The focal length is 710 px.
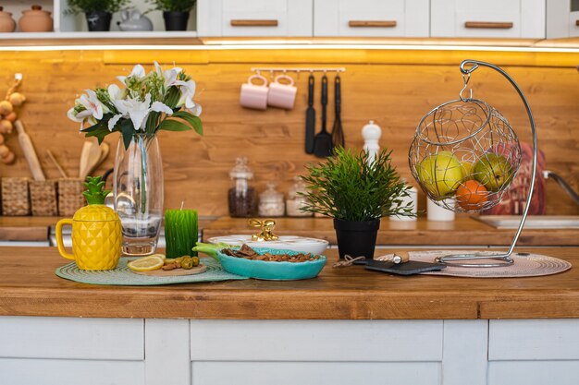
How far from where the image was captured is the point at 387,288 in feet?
4.09

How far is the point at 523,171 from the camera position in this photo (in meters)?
2.97

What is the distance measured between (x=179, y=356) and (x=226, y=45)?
1.86 m

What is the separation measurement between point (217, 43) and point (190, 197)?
0.69 metres

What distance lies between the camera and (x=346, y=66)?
307 centimetres

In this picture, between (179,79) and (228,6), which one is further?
(228,6)

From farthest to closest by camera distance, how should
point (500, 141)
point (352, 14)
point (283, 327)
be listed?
point (352, 14)
point (500, 141)
point (283, 327)

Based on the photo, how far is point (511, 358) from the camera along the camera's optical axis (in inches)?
49.7

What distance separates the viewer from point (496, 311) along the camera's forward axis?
1226mm

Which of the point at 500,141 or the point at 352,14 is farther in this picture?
the point at 352,14

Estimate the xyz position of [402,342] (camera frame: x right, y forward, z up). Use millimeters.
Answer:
(201, 1254, -268)

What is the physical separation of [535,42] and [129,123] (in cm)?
182

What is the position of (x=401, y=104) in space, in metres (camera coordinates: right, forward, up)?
(0.49, 3.08, 0.38)

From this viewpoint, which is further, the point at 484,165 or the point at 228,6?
the point at 228,6

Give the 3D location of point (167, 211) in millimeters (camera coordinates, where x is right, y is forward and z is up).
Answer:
(-261, 1516, -42)

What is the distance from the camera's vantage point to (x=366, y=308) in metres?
1.22

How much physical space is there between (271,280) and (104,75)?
6.67 feet

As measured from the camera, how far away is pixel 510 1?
8.74ft

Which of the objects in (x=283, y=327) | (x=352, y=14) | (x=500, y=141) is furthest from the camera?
(x=352, y=14)

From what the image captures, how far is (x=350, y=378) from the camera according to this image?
1.26 m

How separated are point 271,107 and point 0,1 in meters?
1.24

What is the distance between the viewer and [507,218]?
112 inches

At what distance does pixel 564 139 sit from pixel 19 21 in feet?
7.73
